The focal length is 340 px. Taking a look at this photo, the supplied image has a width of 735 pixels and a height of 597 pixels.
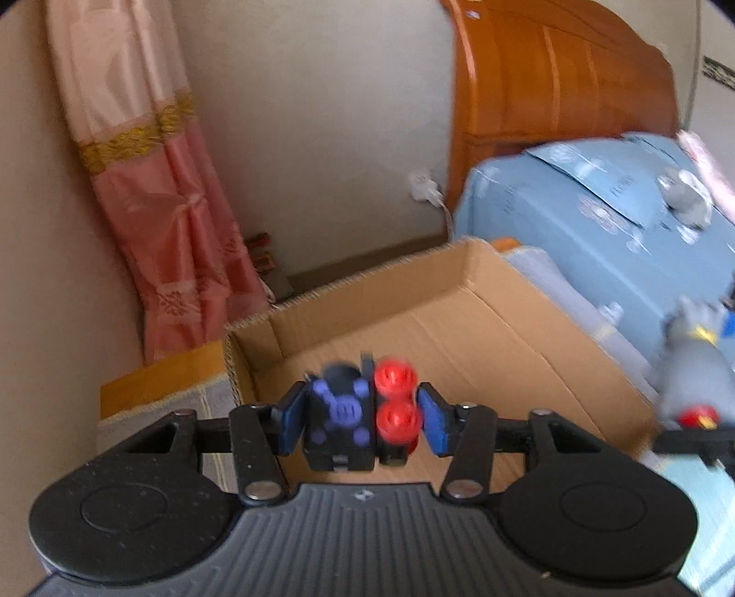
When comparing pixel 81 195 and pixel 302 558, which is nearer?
pixel 302 558

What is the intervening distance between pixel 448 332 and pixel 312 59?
0.787m

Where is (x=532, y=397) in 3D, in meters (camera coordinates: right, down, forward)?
(0.143, 0.076, 0.258)

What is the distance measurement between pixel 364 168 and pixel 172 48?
67.4 cm

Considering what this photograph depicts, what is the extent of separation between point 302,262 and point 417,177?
0.479 m

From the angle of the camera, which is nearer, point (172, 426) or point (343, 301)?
point (172, 426)

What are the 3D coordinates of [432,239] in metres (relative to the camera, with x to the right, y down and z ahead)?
(0.260, -0.260, 1.266)

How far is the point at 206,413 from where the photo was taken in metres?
0.275

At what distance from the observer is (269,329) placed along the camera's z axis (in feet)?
0.886

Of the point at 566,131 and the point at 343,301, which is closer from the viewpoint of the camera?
the point at 343,301

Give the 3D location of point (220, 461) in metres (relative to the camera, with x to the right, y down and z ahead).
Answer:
(-0.118, 0.126, 0.245)

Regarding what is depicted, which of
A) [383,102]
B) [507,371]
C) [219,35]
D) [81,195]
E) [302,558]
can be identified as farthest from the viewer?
[383,102]

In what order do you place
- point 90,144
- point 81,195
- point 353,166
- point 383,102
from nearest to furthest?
point 90,144, point 81,195, point 383,102, point 353,166

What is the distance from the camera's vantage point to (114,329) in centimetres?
46.7

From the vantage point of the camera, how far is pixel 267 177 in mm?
870

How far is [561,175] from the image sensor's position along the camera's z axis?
2.683ft

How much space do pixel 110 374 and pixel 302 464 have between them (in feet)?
1.255

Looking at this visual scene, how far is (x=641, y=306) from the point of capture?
1.648 feet

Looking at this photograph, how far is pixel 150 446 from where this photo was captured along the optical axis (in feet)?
0.244

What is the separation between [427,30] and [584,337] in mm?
953

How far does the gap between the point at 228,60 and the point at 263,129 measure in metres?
0.217

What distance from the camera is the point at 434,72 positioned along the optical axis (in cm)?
82.6

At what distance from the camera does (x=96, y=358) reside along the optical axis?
37.9 centimetres
